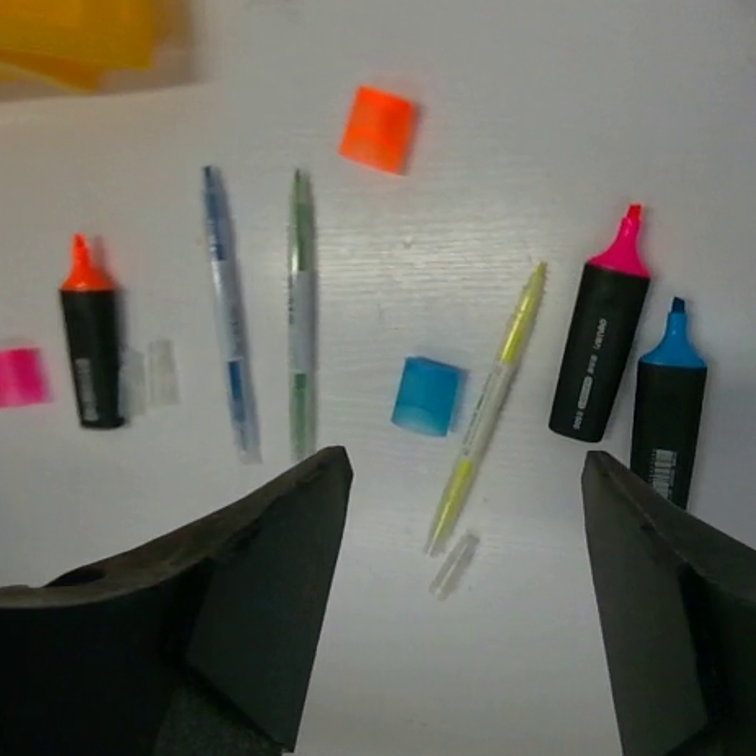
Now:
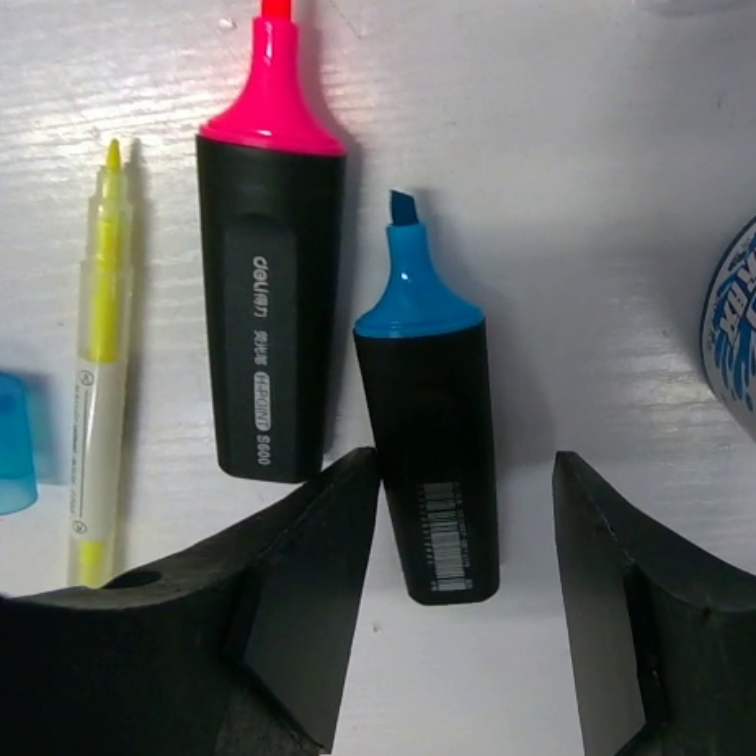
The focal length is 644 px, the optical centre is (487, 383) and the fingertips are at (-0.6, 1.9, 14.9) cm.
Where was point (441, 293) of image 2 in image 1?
[688, 349]
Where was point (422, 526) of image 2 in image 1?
[649, 474]
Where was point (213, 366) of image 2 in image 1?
[561, 372]
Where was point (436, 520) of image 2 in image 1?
[658, 473]
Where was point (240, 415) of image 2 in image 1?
[570, 399]
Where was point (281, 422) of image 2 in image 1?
[591, 405]
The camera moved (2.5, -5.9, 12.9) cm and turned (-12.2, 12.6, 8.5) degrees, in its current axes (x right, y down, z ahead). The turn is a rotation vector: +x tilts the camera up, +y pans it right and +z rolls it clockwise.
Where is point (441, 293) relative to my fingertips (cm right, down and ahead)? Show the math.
In image 1: (688, 349)
Lens distortion: small
Corrected for the turn = (688, 349) rotated by (12.2, -12.6, -8.5) degrees = (528, 193)
Shift in y = 193 - 293 = -100 px
Pixels from centre = 193 - 383 = -190 px
Depth = (focal length * move down - pixels from centre * move ahead) / shift = (644 * (-5.9) - (-190) * 12.9) / (-100) = (-3799.6 - (-2451)) / (-100) = -1348.6 / (-100) = 13.5 cm
Right of the camera = (x - centre x) * depth / focal length = (441 - 487) * 13.5 / 644 = -1.0 cm
Down from the camera = (y - centre y) * depth / focal length = (293 - 383) * 13.5 / 644 = -1.9 cm
Offset = (right, down, depth) - fingertips = (-1.0, -1.9, 13.5) - (-0.6, 1.9, 14.9) = (-0.4, -3.8, -1.4) cm
Would closing now pinch that exact spot? no
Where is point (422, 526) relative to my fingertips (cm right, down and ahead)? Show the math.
In image 1: (649, 474)
Lens distortion: small
Corrected for the turn = (649, 474) rotated by (12.2, -12.6, -8.5) degrees = (505, 322)
Shift in y = 322 - 526 = -204 px
Pixels from centre = 322 - 383 = -61 px
Depth = (focal length * move down - pixels from centre * move ahead) / shift = (644 * (-5.9) - (-61) * 12.9) / (-204) = (-3799.6 - (-786.9)) / (-204) = -3012.7 / (-204) = 14.8 cm
Right of the camera = (x - centre x) * depth / focal length = (422 - 487) * 14.8 / 644 = -1.5 cm
Down from the camera = (y - centre y) * depth / focal length = (526 - 383) * 14.8 / 644 = 3.3 cm
Offset = (right, down, depth) - fingertips = (-1.5, 3.3, 14.8) - (-0.6, 1.9, 14.9) = (-0.9, 1.4, -0.1) cm
Would closing now pinch that exact spot? yes
